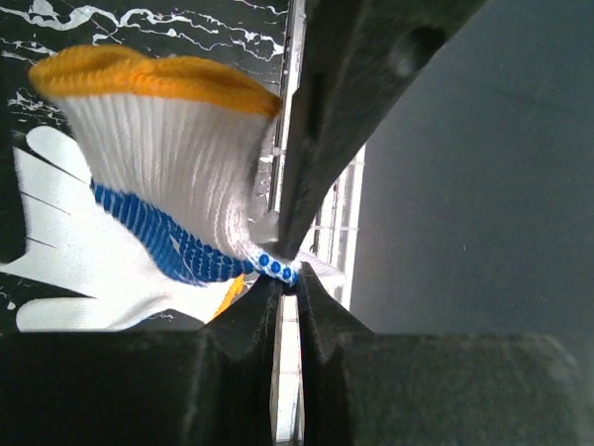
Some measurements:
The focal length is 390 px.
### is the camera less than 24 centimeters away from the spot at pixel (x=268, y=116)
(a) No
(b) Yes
b

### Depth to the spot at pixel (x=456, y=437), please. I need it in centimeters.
2.9 centimeters

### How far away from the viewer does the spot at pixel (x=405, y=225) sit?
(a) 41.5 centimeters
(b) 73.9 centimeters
a

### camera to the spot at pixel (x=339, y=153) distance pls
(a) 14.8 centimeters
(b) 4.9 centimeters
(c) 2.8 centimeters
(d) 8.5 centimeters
d

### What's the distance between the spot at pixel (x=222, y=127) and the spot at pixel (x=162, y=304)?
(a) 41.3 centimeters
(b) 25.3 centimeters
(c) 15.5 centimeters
b

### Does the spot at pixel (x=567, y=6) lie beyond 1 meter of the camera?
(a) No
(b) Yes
a

